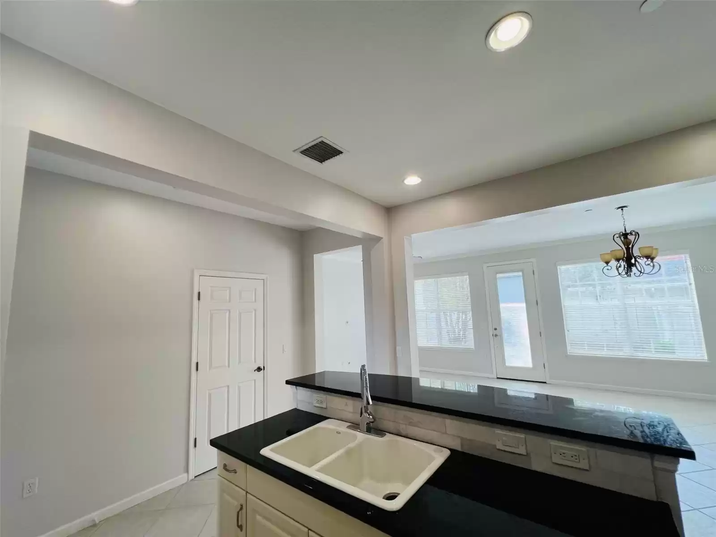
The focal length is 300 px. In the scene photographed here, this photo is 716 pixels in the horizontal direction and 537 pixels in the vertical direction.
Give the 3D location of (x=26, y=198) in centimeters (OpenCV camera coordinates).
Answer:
(-241, -51, 219)

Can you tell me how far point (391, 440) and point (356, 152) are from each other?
5.88ft

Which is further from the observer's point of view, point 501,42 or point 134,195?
point 134,195

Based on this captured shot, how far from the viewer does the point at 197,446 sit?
296 cm

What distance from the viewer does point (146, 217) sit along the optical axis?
2814 mm

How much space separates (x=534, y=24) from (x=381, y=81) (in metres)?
0.65

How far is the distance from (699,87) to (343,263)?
4.19 meters

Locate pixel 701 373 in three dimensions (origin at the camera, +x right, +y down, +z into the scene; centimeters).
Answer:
(496, 152, 435)

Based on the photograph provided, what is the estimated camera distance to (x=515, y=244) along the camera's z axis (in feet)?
18.6

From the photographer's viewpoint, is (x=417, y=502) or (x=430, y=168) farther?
(x=430, y=168)

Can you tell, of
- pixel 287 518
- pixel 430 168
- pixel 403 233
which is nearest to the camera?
pixel 287 518

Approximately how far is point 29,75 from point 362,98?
1420 mm

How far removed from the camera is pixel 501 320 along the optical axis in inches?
238

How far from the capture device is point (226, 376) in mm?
3285

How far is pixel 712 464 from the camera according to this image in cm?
273

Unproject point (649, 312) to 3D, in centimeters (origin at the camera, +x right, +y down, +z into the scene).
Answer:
(462, 69, 477)

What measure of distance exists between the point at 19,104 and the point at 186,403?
266 centimetres

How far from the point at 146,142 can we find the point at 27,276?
160cm

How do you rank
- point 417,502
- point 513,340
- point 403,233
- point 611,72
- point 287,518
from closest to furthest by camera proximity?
point 417,502, point 287,518, point 611,72, point 403,233, point 513,340

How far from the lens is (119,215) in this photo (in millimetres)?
2650

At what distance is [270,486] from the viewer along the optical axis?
127cm

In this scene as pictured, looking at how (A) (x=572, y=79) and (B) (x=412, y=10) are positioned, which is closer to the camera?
(B) (x=412, y=10)

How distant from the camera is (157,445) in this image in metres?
2.71
